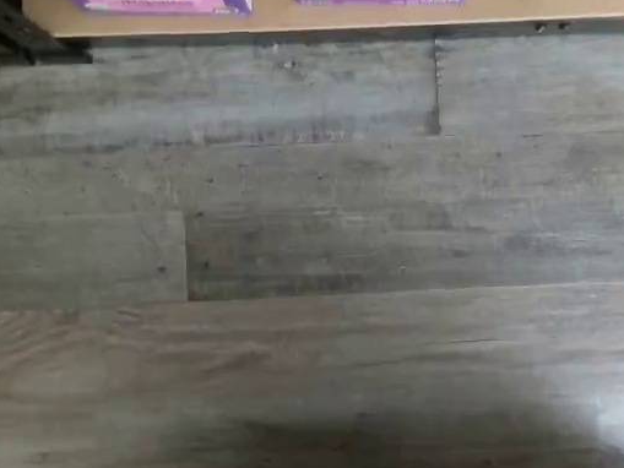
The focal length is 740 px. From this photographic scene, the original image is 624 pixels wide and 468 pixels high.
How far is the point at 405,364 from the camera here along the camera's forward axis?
2.204ft

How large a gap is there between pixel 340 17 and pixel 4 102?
32.9 cm

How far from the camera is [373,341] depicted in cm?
67.5

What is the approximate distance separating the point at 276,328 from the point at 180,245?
11.8 cm

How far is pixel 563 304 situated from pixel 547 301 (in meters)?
0.014

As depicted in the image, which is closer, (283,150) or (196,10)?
(196,10)

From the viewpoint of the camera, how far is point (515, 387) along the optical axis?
664mm

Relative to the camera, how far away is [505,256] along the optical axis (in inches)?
26.36

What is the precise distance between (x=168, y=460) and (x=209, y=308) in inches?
5.63

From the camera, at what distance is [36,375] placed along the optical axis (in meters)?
0.697

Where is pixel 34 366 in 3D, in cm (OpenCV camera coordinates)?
(-25.6, 12.3, 69.8)

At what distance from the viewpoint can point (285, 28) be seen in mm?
623

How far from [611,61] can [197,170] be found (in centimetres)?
39.3

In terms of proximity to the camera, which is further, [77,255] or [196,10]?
[77,255]

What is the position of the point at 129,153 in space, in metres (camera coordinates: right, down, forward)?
(-0.170, -0.075, 0.698)

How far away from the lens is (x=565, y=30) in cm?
67.4

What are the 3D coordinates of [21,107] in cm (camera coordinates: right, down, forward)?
(-27.2, -11.9, 70.7)

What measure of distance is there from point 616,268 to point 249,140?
35.5cm

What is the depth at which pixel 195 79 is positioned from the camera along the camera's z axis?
69.6 cm

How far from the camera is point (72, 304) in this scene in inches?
27.44

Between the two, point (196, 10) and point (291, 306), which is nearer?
point (196, 10)
